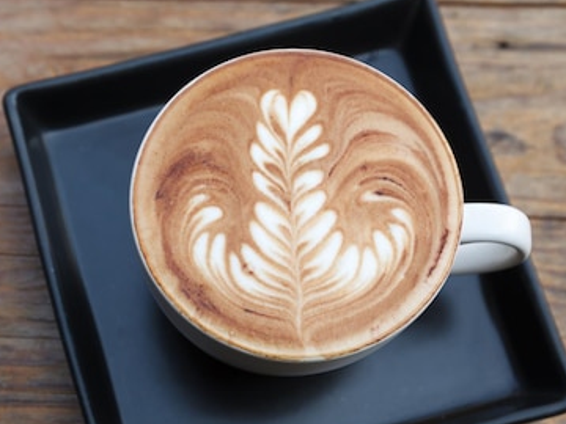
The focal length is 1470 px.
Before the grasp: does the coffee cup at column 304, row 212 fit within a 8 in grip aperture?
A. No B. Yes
B
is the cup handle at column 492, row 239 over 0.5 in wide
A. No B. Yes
B
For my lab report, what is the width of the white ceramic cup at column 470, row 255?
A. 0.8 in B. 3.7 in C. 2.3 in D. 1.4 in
B
